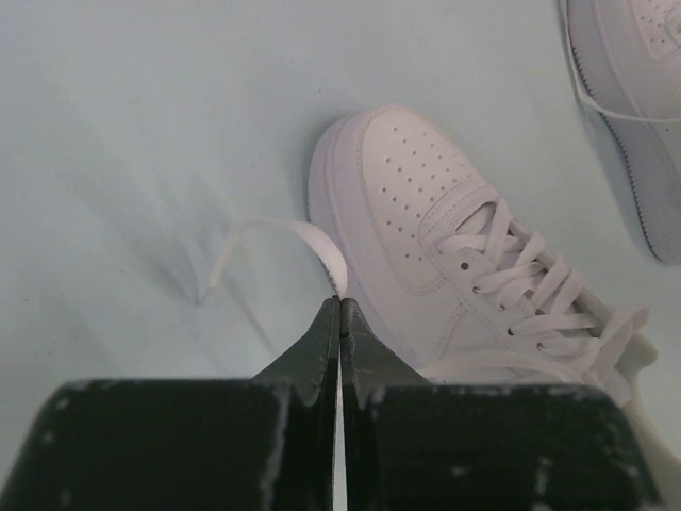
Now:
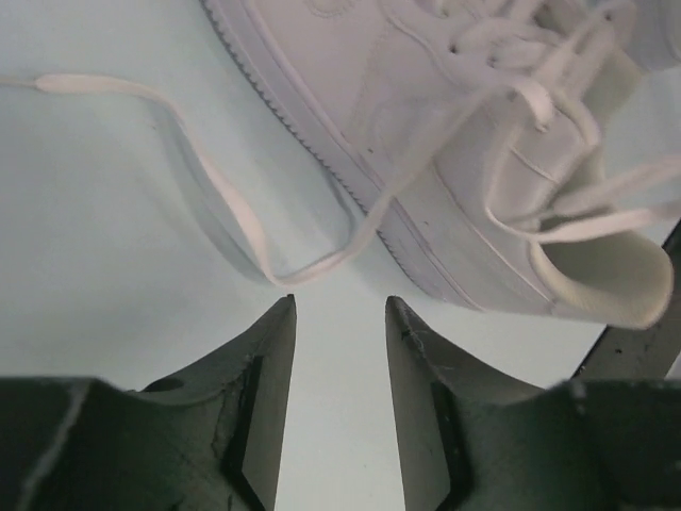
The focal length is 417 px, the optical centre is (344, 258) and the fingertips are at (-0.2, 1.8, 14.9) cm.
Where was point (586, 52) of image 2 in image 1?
[612, 348]
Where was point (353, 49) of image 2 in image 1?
[433, 316]
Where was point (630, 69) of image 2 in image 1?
[649, 349]
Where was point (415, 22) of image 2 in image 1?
[481, 309]
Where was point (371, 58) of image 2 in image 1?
[447, 325]
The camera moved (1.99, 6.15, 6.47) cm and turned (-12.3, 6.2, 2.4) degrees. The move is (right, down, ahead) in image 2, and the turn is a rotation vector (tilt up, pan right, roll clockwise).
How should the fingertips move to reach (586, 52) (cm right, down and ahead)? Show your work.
Same point in image 1: (612, 348)
Lens distortion: small
With the camera's turn undone = (612, 348) rotated by (12.3, -6.2, -2.4) degrees = (549, 245)
Disparity in y = 245 - 52 = 193 px
Pixels from centre = 245 - 258 = -13 px
Depth = (focal length × move down - pixels from centre × move ahead) / disparity = (417 × 6.15 - (-13) × 6.47) / 193 = (2564.55 - (-84.11)) / 193 = 2648.66 / 193 = 13.7 cm
Right of the camera ≈ 8.1 cm
Down from the camera ≈ -6.9 cm
Offset = (right, down, depth) - fingertips = (8.1, -6.9, 13.7) - (-0.2, 1.8, 14.9) = (8.3, -8.7, -1.2) cm
Between the fingers? no
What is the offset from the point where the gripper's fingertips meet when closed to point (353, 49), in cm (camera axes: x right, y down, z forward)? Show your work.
Same point in image 1: (433, 316)
Lens distortion: small
With the camera's turn undone = (433, 316) rotated by (12.3, -6.2, -2.4) degrees = (387, 223)
Disparity in y = 223 - 49 = 174 px
Pixels from centre = 223 - 258 = -35 px
Depth = (focal length × move down - pixels from centre × move ahead) / disparity = (417 × 6.15 - (-35) × 6.47) / 174 = (2564.55 - (-226.45)) / 174 = 2791 / 174 = 16.0 cm
Right of the camera = (x - centre x) × depth / focal length = (353 - 344) × 16.0 / 417 = 0.3 cm
Down from the camera = (y - centre y) × depth / focal length = (49 - 258) × 16.0 / 417 = -8.0 cm
Offset = (right, down, depth) - fingertips = (0.3, -8.0, 16.0) - (-0.2, 1.8, 14.9) = (0.5, -9.8, 1.1) cm
Between the fingers? no
